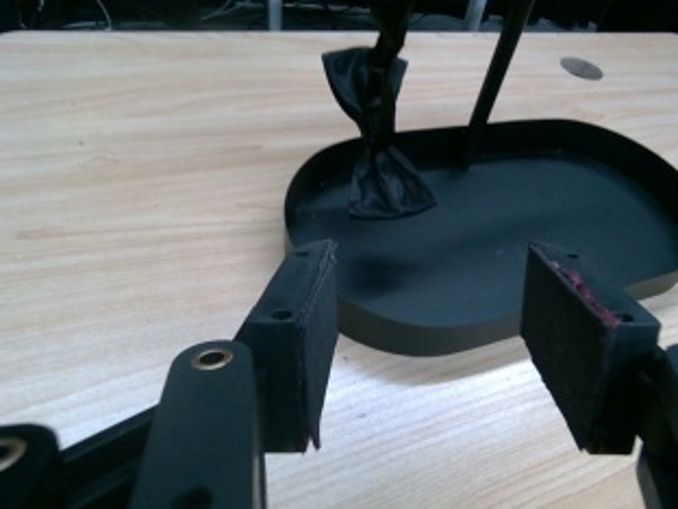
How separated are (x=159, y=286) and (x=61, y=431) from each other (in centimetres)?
7.9

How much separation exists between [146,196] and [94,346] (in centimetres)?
10.4

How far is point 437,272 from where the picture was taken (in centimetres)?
27.9

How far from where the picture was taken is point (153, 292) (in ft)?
0.839

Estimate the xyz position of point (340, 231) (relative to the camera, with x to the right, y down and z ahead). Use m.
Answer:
(0.002, -0.014, 0.294)

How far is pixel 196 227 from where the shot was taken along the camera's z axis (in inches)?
11.34

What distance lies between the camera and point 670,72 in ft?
1.700

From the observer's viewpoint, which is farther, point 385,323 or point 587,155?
point 587,155

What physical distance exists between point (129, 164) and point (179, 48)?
15.8 centimetres

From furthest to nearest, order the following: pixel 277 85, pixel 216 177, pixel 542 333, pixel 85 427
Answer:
pixel 277 85
pixel 216 177
pixel 85 427
pixel 542 333

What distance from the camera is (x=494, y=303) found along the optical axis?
0.268 m

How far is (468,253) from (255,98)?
21.2cm

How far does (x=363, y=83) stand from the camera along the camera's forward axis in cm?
24.6

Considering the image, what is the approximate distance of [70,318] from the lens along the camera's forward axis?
0.242 m

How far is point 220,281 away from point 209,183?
80mm

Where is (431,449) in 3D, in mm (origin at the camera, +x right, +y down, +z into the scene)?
(43, 89, 213)

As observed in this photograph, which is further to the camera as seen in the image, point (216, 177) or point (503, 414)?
point (216, 177)

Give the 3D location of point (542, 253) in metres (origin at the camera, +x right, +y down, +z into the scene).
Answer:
(0.041, 0.000, 0.091)

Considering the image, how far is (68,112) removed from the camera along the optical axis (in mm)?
346

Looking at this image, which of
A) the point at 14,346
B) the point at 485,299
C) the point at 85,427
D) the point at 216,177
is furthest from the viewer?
the point at 216,177

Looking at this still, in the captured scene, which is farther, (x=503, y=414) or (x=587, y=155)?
(x=587, y=155)

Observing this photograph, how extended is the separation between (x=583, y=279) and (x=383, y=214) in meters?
0.168

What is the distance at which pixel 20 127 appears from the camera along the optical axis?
331mm
